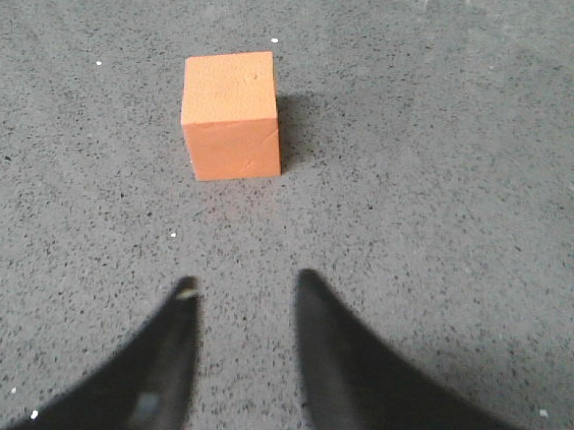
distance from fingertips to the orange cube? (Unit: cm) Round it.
~20 cm
